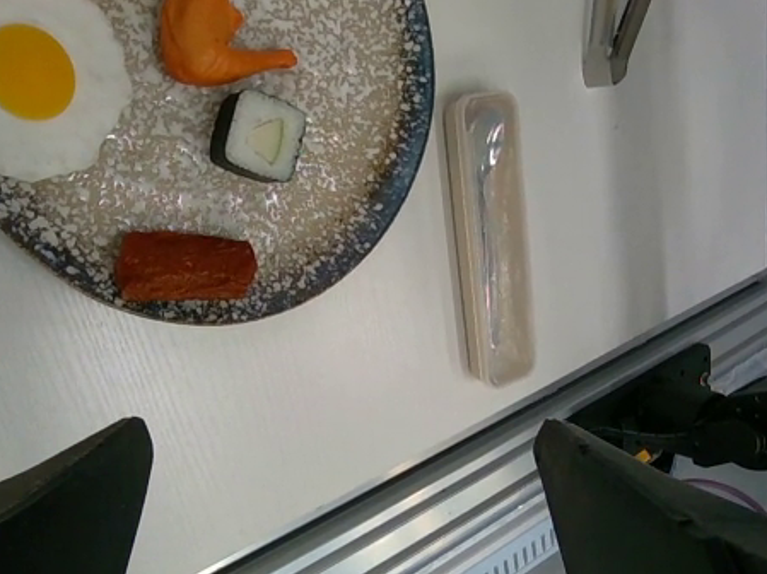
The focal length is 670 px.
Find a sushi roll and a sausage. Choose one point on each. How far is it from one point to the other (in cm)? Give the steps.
Sushi roll: pixel (260, 128), depth ≈ 34.3 cm
Sausage: pixel (166, 265), depth ≈ 33.0 cm
Gap in the image plane ≈ 8.5 cm
Depth gap = 34.3 − 33.0 = 1.3 cm
Distance = √(gap in the image plane² + depth gap²) = √(8.5² + 1.3²) = 8.6 cm
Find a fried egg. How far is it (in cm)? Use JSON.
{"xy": [17, 60], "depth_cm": 28.5}
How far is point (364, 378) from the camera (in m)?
0.442
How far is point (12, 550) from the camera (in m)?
0.088
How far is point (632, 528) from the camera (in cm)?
10.1
